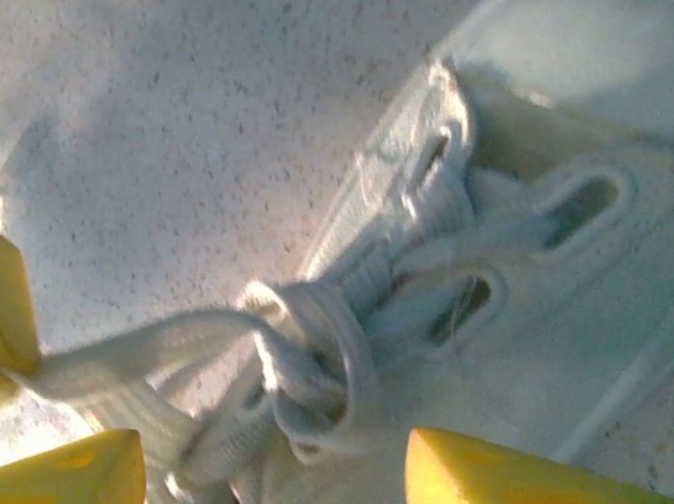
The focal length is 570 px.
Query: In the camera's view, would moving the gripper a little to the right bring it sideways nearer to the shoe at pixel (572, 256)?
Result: yes
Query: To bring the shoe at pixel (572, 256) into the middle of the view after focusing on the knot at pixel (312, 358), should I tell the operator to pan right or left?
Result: right
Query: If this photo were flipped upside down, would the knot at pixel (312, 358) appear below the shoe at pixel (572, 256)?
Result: no
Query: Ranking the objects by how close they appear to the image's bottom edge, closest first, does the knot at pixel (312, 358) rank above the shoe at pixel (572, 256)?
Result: yes
